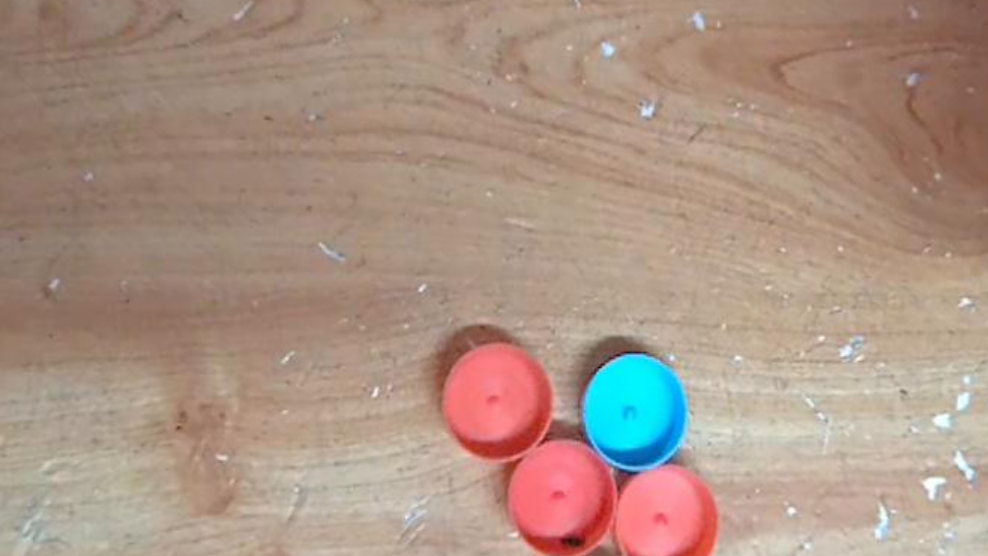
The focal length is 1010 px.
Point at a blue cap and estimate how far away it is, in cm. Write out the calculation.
Position in the image: (638, 395)
Endpoints: (620, 356), (648, 468)
Size in pixels = sqrt((648 - 620)^2 + (468 - 356)^2) = 115 px
Actual size ≈ 2.7 cm
Distance from the camera = focal length * actual size / size in pixels = 1010 * 2.7 / 115 = 23.7 cm
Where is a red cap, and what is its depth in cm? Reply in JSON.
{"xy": [668, 520], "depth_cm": 25.2}
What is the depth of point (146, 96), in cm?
23.6
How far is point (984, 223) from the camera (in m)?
0.286
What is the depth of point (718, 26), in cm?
27.2
